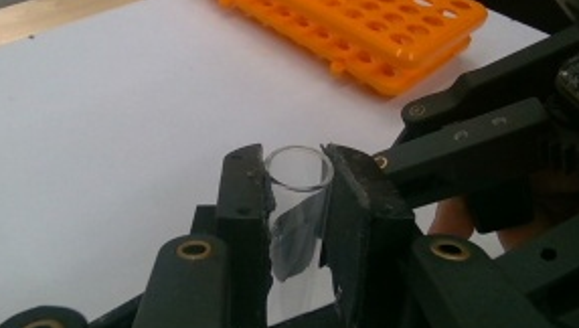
The depth at the point at 507,296 is 0.065 metres.
The camera sees the point at 280,140 at a depth of 0.308 metres.
From the viewpoint of this photo, the point at 7,1 is 1.618 metres away.
The point at 43,122 and the point at 507,102 sit about 0.281 metres from each other.
The range from the camera to the point at 507,102 is 0.134 metres.
